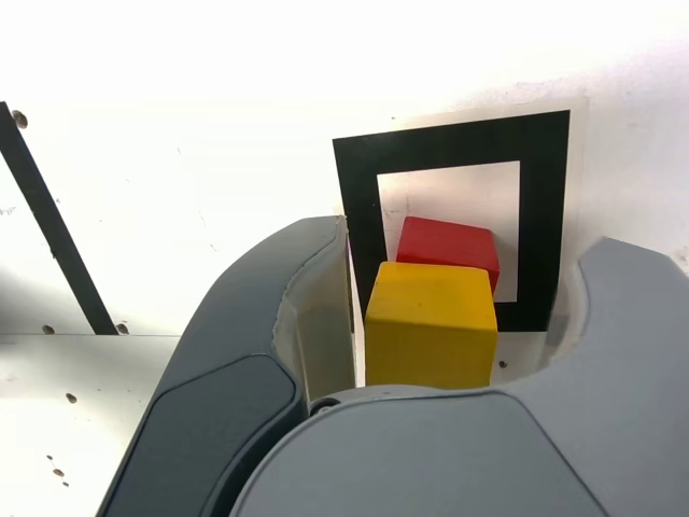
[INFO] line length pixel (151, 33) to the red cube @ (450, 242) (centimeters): 16
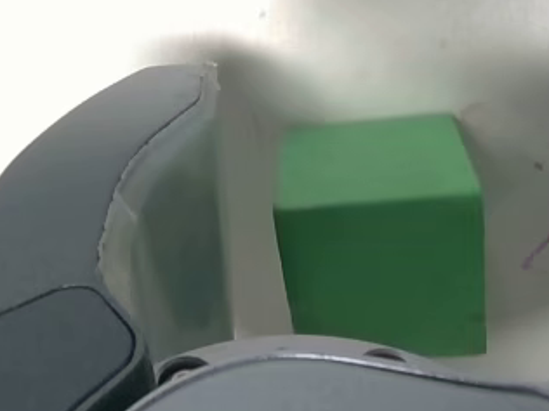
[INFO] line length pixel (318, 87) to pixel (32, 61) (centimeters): 7
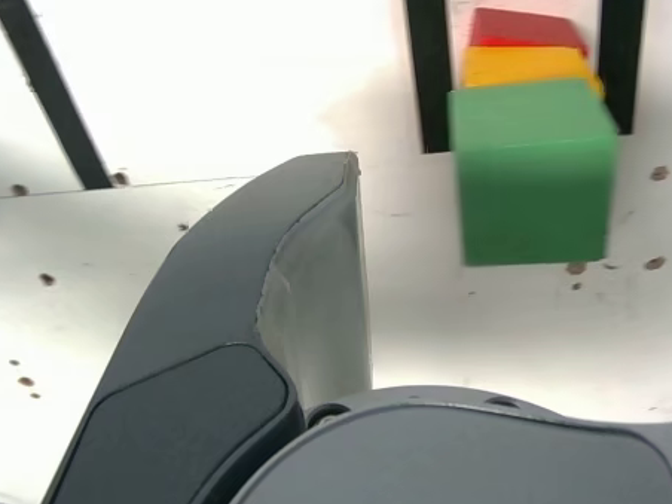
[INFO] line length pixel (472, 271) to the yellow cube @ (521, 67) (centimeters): 15
